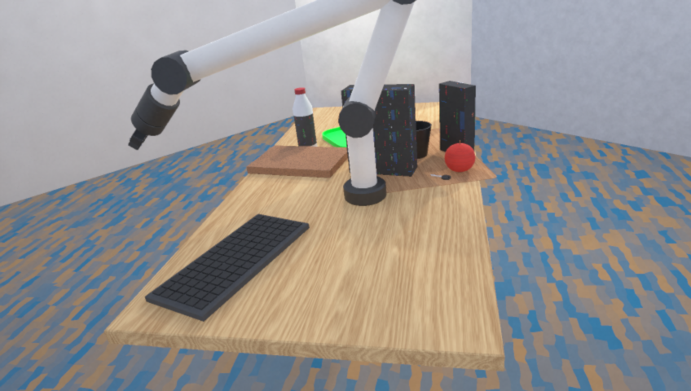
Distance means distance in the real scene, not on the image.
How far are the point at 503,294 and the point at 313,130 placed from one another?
3.738 feet

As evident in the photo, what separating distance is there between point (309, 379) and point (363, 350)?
3.658 ft

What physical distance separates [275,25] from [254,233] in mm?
393

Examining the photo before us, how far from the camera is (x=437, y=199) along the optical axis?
39.95 inches

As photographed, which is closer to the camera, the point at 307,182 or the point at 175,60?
the point at 175,60

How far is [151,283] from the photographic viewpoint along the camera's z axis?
0.834 m

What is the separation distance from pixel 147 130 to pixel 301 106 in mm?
441

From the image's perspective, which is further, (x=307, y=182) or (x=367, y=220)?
(x=307, y=182)

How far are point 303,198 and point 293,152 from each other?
10.17 inches

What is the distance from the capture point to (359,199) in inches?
39.67

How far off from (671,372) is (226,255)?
1518 mm

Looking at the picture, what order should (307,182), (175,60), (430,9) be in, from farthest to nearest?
1. (430,9)
2. (307,182)
3. (175,60)

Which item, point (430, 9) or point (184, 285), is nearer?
point (184, 285)

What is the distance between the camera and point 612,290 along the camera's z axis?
6.313 feet

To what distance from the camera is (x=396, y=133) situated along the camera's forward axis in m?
1.096

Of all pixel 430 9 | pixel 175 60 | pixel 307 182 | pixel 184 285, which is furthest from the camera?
pixel 430 9

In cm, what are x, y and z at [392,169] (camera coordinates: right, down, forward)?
(11.3, -6.4, 114.0)

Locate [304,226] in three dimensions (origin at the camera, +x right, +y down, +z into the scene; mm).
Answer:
(-81, 62, 937)

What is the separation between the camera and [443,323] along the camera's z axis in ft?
2.192

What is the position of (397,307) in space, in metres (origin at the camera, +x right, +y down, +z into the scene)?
(0.078, 0.168, 0.710)

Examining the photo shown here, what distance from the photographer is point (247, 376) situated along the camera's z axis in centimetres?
170.2

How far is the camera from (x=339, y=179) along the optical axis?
1161 mm

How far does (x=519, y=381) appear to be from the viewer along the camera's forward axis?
156.4 centimetres
